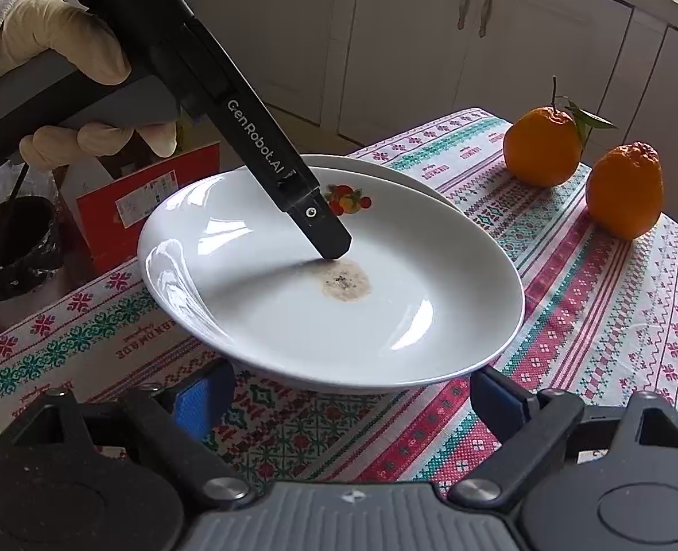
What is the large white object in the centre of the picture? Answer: It is a shiny white plate with a brownish stain on it.
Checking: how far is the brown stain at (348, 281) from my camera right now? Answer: 19.0 centimeters
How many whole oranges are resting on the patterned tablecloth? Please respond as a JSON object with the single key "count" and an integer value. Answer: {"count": 2}
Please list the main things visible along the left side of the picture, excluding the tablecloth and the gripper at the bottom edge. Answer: Gloved hand, black handheld device, red box, black container
